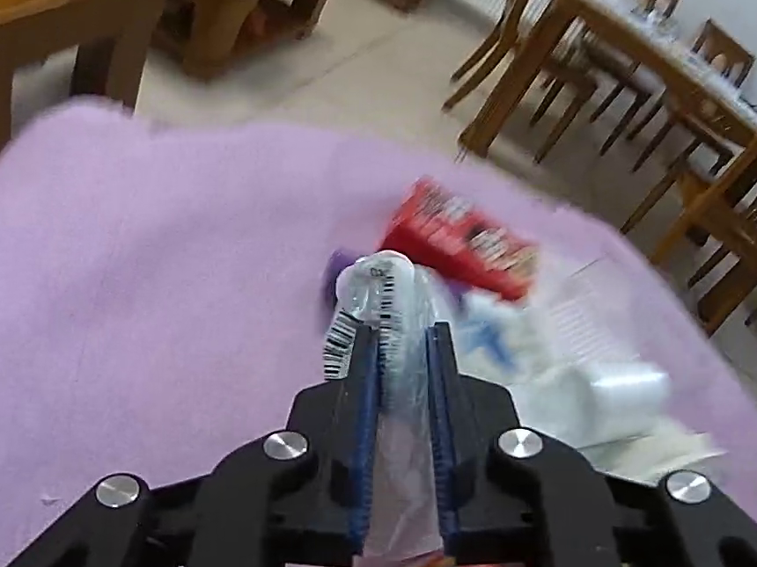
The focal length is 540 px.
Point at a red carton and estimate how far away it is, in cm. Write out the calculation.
Location: (442, 230)
Opposite edges: (397, 209), (534, 274)
Apparent size = √((534 - 397)² + (274 - 209)²) = 152 px
True size ≈ 9.0 cm
Distance = focal length × true size / apparent size = 540 × 9.0 / 152 = 32.0 cm
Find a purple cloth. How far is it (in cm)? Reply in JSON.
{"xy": [119, 298], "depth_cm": 22.6}
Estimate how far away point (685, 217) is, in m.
1.781
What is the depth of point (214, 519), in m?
0.060
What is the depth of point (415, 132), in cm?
215.0
